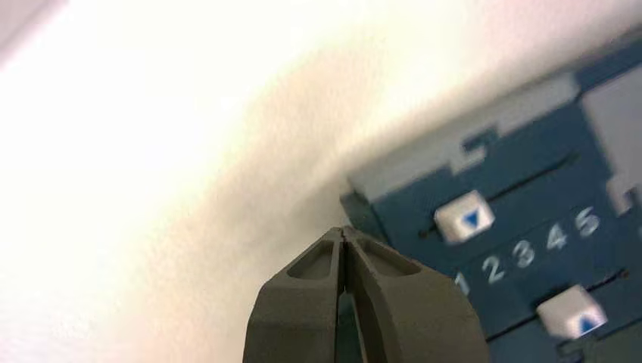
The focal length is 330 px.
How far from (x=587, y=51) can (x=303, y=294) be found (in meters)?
0.257

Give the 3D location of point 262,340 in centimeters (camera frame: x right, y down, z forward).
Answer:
(-1.2, 3.3, 6.9)

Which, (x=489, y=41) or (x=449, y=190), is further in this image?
(x=489, y=41)

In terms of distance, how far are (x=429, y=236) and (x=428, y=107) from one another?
10.5 cm

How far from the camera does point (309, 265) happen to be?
10.0 centimetres

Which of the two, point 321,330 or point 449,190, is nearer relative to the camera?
point 321,330

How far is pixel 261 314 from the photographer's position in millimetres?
73

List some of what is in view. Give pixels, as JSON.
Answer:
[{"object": "white sliders", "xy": [464, 219]}]

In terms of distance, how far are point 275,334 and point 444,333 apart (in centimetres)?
3.6

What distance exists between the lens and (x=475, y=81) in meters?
0.219

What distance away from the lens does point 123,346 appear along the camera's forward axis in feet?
0.757

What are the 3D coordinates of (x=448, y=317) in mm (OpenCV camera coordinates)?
(28, 29, 71)

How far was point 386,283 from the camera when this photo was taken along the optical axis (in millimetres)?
85

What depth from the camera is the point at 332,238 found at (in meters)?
0.120

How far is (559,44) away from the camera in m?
0.218

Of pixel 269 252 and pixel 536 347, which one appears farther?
pixel 269 252

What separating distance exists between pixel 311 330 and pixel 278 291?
0.015 m

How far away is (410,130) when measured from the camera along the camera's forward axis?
0.222m
